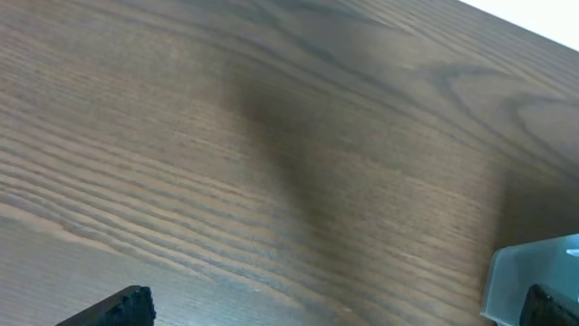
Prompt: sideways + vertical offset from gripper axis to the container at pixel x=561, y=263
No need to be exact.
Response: 6 inches right, then 4 inches down

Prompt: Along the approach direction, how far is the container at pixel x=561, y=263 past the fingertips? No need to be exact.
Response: roughly 6 inches

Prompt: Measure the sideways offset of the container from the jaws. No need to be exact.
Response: 6 inches right

